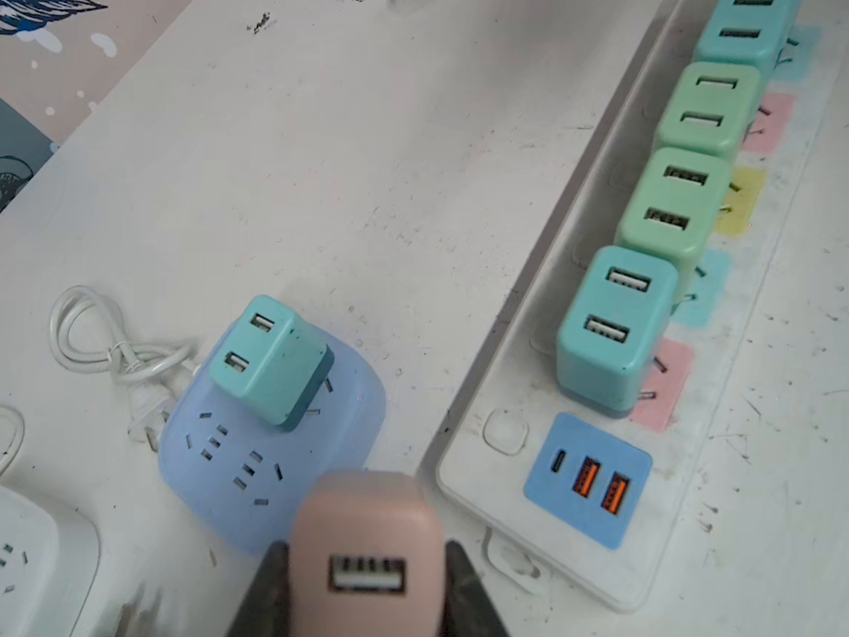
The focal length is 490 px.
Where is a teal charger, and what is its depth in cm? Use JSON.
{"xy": [272, 361], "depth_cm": 20.1}
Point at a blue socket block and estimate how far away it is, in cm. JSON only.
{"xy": [587, 477], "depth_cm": 17.7}
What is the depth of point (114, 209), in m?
0.420
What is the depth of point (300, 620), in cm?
7.7
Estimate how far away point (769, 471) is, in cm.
18.4
